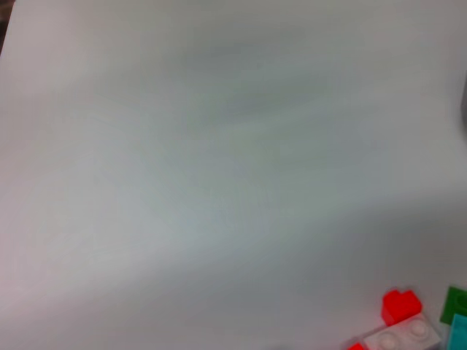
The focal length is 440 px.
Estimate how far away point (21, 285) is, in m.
0.28
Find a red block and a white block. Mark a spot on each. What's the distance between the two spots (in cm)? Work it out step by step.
Red block: at (400, 305), depth ≈ 21.4 cm
White block: at (403, 336), depth ≈ 21.1 cm
Difference in the image plane ≈ 1.4 cm
Depth difference = 21.4 - 21.1 = 0.3 cm
Distance = √(difference in the image plane² + depth difference²) = √(1.4² + 0.3²) = 1.4 cm
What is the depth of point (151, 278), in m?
0.27
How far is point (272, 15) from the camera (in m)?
0.44
